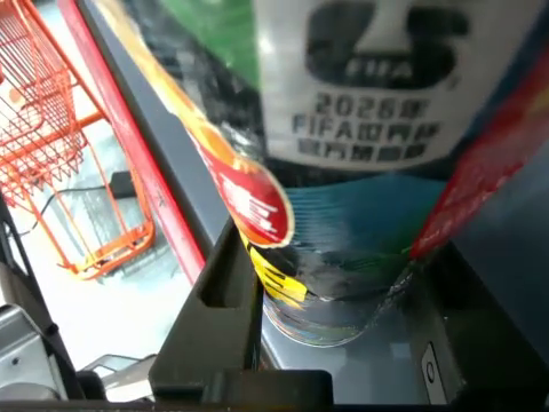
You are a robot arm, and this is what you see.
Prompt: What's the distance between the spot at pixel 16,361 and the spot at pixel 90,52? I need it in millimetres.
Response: 299

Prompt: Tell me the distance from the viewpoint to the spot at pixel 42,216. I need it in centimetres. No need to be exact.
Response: 143

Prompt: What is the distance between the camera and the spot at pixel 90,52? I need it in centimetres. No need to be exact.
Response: 37

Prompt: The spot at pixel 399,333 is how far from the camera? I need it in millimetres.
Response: 220

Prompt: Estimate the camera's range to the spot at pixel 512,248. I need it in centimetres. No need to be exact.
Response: 24

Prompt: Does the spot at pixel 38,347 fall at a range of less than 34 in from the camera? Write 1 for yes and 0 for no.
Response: 1

